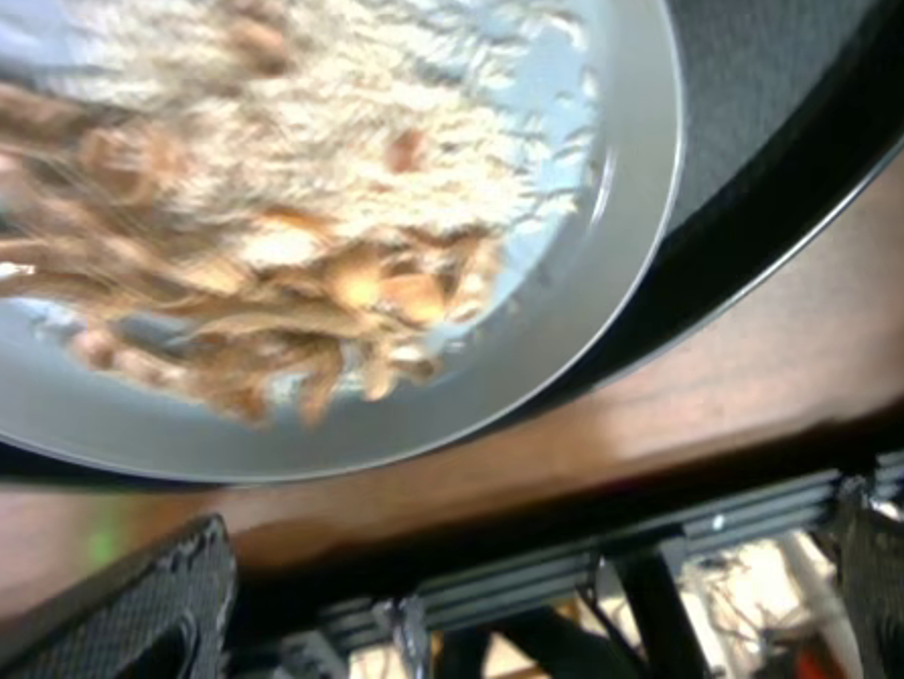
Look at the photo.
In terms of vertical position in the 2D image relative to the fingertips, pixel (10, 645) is further down.
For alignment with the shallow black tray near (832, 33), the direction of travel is right.
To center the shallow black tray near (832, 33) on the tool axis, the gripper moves 0.075 meters right and 0.063 meters up.
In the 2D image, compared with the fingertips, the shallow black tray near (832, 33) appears higher.
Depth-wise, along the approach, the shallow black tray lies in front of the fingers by 0.111 meters.
